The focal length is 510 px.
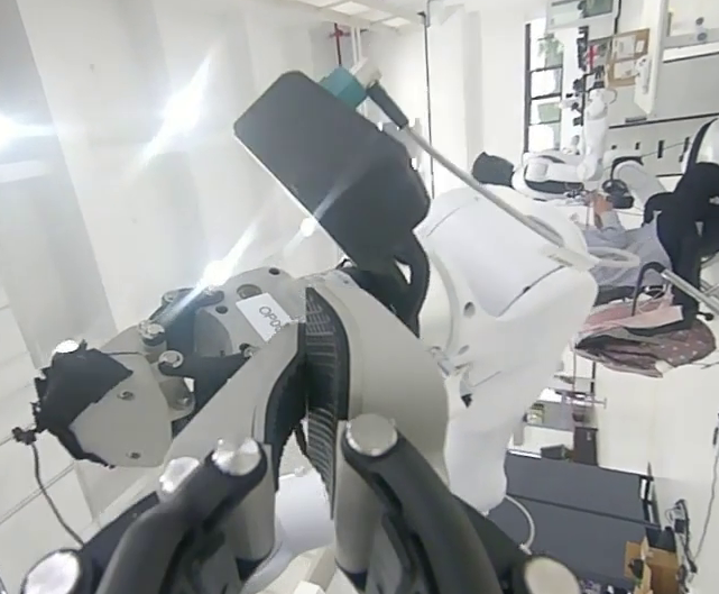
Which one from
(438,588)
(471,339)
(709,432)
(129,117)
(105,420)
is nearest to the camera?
(438,588)

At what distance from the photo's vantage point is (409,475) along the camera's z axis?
78 millimetres

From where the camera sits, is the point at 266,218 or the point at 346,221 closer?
the point at 346,221

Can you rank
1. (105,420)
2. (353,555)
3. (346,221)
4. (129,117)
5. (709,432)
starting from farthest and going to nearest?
(129,117) > (709,432) > (105,420) > (346,221) > (353,555)

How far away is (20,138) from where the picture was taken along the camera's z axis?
4601 millimetres

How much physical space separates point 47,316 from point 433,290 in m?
5.614

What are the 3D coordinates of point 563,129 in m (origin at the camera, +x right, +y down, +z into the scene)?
(2.439, -2.022, 6.479)

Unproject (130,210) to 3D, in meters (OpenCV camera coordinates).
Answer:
(-2.533, -0.938, 5.261)

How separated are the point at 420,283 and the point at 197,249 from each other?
6093 millimetres

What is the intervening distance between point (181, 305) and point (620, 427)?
602.3cm

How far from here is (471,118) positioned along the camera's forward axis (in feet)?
23.901

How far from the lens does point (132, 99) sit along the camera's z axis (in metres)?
5.279

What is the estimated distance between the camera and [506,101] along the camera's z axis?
22.866 feet

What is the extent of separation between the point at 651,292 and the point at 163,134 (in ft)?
16.498

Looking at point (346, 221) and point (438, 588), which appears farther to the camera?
point (346, 221)

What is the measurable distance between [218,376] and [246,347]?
0.060 feet

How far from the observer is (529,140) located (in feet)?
22.308

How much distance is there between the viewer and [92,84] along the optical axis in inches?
193.41

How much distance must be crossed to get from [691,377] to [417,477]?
446.4cm

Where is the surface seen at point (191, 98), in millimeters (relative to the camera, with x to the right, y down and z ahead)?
(-2012, -2329, 5768)

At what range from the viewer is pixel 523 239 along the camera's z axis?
0.958ft

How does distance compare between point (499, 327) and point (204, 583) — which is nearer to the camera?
point (204, 583)

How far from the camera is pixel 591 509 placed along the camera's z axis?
443.3cm
